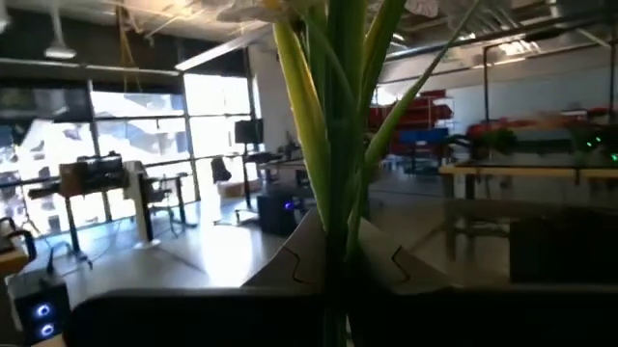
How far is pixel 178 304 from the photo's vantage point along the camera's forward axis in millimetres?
34

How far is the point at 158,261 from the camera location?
8.926ft

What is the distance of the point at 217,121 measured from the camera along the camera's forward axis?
14.841ft

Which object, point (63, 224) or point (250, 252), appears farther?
point (63, 224)

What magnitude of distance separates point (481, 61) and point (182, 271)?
11.772 ft

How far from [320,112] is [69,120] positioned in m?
4.531

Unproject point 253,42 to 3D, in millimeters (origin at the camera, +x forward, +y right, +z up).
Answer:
(4363, -753, 1778)

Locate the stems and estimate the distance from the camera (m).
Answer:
(332, 125), 0.085 m

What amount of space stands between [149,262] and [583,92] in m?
4.148

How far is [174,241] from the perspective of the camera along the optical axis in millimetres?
3136

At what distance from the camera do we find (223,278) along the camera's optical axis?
7.900 ft

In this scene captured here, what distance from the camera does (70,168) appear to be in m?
3.124

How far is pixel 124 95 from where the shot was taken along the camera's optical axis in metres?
3.960

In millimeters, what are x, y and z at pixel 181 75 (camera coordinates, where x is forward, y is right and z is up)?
(4335, -1753, 1313)

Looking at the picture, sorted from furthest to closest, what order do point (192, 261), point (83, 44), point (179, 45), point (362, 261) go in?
point (179, 45) → point (83, 44) → point (192, 261) → point (362, 261)

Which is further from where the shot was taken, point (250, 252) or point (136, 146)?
point (136, 146)

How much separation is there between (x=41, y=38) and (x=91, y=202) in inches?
75.98

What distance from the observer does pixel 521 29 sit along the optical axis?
313.4cm
